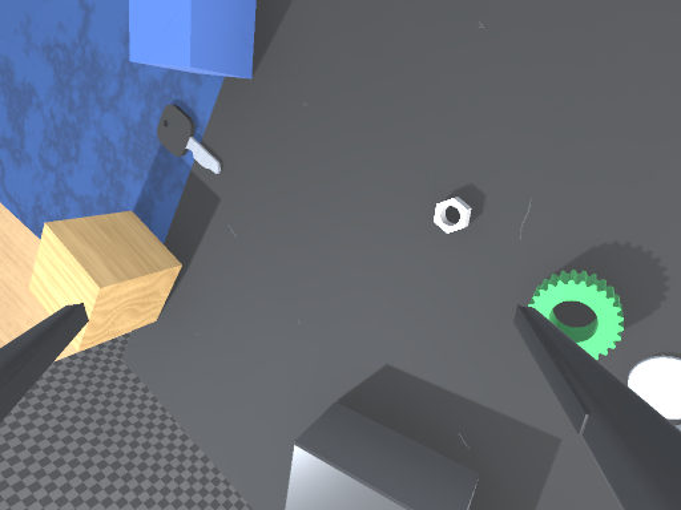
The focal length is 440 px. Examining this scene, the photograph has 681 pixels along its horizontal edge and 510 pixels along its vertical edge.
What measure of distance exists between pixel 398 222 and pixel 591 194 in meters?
0.076

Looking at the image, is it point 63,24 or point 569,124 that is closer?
point 569,124

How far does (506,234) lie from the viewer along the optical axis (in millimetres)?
176

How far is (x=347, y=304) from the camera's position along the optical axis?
22.1 cm

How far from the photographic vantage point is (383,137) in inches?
7.62

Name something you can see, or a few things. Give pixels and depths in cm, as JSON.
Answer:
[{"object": "nut", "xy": [442, 214], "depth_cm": 18.3}, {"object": "gear", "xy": [591, 296], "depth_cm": 15.2}, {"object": "block", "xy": [371, 469], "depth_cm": 19.6}, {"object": "key", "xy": [181, 137], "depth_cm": 25.1}, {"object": "coin", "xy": [659, 384], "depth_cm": 15.9}]

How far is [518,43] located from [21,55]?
1.118 ft

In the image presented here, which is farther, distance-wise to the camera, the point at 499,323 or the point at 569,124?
the point at 499,323

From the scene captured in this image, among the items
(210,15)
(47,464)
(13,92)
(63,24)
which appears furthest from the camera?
(47,464)

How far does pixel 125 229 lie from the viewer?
275 millimetres

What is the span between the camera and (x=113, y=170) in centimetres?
29.3

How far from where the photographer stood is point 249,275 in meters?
0.251

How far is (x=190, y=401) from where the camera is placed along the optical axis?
303 mm

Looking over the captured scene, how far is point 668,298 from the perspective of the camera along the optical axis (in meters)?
0.154

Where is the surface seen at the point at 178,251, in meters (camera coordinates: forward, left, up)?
(0.277, 0.101, 0.002)

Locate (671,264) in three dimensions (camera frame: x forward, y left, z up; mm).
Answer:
(151, -114, -3)

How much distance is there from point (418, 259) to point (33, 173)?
12.47 inches

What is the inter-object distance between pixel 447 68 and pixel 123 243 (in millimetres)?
206
